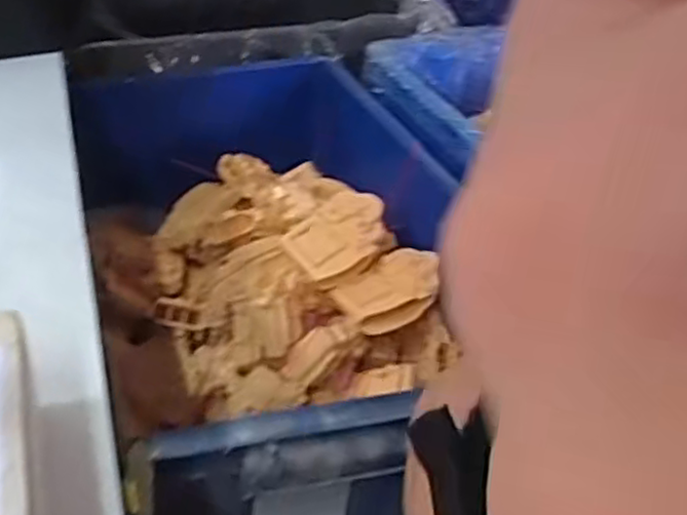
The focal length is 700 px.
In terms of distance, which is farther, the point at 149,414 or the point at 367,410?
the point at 149,414

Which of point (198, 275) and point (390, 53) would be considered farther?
point (390, 53)

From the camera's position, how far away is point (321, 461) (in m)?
0.461

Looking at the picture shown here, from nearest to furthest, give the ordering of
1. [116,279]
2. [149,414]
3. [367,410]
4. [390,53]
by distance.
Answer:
[367,410], [149,414], [116,279], [390,53]

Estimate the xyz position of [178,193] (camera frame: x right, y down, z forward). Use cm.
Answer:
(-21.0, -8.1, 87.0)

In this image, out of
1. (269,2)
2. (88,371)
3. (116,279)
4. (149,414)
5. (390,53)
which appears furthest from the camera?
(269,2)

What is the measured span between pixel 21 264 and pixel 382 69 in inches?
21.74

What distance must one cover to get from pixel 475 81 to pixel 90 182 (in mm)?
505

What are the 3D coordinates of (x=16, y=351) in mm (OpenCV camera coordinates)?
(-138, 41, 281)

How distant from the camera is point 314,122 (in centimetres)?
83.1

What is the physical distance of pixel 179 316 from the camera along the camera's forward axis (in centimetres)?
68.1

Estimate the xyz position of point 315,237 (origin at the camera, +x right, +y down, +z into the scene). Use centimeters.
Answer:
(-2.9, -2.0, 67.0)

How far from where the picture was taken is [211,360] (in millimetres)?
631

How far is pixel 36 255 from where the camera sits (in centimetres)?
43.2

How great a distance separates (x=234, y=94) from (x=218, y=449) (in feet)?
1.692

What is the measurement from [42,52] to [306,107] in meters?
0.314

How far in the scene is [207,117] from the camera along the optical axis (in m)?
0.831

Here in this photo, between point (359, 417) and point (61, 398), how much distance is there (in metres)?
0.186

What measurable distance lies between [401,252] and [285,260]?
107 mm

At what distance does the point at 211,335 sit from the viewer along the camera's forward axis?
68.7 centimetres

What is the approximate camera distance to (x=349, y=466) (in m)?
0.468

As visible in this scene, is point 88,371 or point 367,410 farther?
point 367,410

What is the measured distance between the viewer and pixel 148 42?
0.853m
